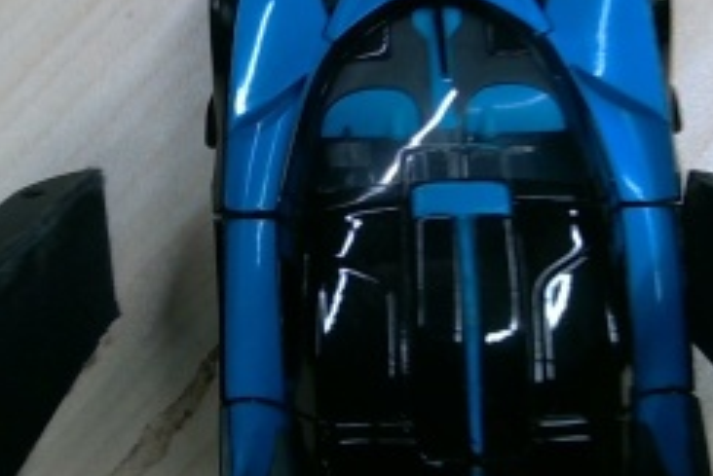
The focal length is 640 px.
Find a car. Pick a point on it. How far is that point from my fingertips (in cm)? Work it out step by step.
Where the fingertips would meet: at (387, 196), depth: about 11.4 cm
Car: at (442, 103), depth: about 8.1 cm
Ahead = object depth - fingertip depth = 8.1 - 11.4 = -3.3 cm
Right of the fingertips: about 0.4 cm
Down from the fingertips: about -1.4 cm
Distance = sqrt(ahead^2 + right^2 + down^2) = sqrt((-3.3)^2 + 0.4^2 + (-1.4)^2) = 3.6 cm
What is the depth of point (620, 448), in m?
0.07
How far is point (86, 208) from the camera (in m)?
0.08
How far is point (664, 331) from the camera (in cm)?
7.5
